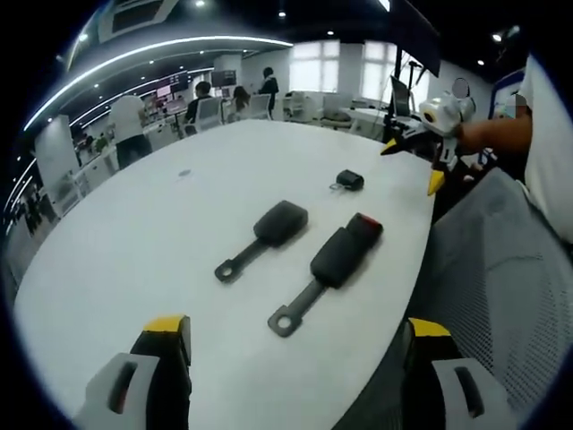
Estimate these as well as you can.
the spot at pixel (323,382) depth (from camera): 0.130 m
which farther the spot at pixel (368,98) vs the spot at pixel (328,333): the spot at pixel (368,98)
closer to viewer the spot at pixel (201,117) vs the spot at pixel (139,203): the spot at pixel (139,203)
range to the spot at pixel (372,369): 0.136 m
